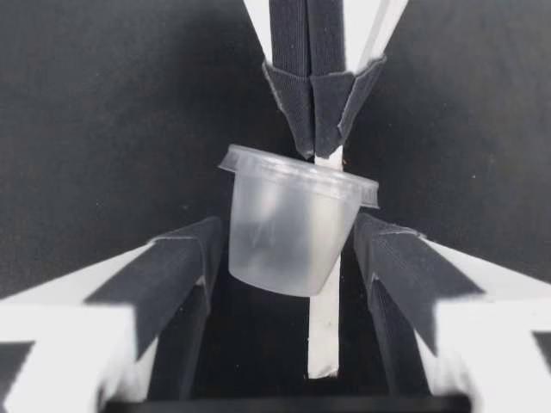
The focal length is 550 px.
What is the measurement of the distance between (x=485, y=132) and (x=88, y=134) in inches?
5.15

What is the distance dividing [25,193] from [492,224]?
14.8 cm

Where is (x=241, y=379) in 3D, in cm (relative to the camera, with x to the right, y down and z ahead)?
(-1.5, 5.1, 16.0)

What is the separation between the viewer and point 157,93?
0.601ft

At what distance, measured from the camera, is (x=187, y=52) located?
0.615 ft

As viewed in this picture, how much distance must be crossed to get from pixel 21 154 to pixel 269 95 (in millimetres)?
82

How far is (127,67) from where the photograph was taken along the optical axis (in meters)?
0.186

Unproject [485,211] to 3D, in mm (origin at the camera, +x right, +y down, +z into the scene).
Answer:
(61, 2, 175)

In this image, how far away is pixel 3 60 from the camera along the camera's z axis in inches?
7.30

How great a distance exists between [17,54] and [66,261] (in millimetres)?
75

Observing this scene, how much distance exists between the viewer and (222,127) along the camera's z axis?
181 millimetres

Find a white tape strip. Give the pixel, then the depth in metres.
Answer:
(325, 335), 0.164 metres

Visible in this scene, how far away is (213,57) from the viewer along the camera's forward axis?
187 mm

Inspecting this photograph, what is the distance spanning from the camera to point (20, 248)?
6.65 inches

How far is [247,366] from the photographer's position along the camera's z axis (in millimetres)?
161
